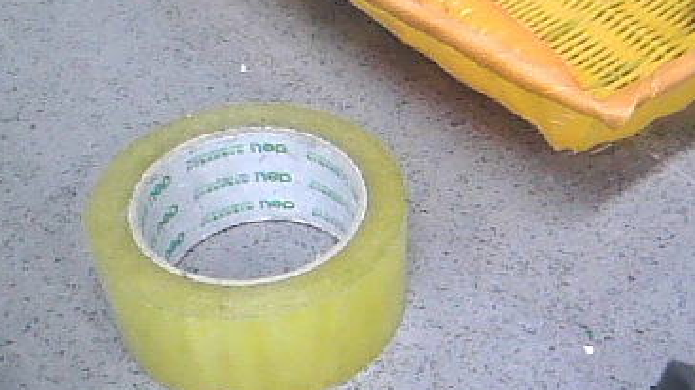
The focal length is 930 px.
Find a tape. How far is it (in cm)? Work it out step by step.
Location: (275, 339)
Opposite edges: (93, 254), (406, 254)
Size in pixels = 406 - 93 = 313 px
Real size ~ 10.4 cm
Depth = focal length * real size / size in pixels = 930 * 10.4 / 313 = 30.9 cm
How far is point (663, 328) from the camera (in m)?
0.360
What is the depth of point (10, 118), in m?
0.426
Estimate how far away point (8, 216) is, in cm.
38.5
